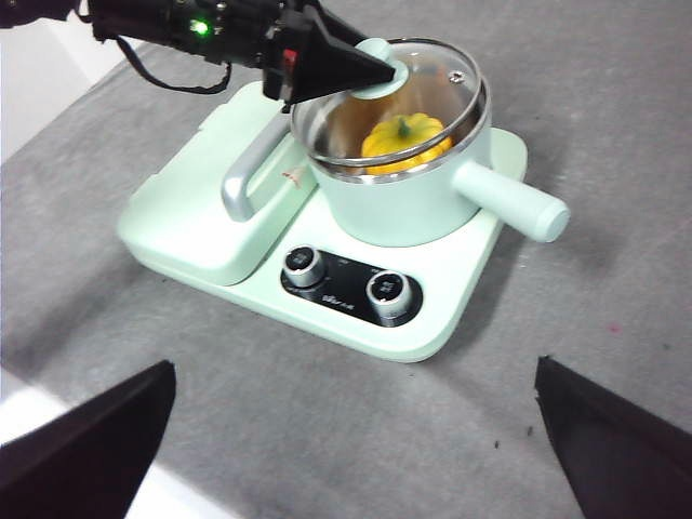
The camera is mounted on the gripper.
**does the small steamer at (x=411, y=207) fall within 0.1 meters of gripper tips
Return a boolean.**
false

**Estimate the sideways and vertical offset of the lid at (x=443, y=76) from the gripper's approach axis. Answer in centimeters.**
7 centimeters right; 7 centimeters up

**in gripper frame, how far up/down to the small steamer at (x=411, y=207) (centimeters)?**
3 centimeters down

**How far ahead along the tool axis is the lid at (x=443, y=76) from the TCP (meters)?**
0.32 meters

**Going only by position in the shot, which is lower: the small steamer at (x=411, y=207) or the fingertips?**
the fingertips

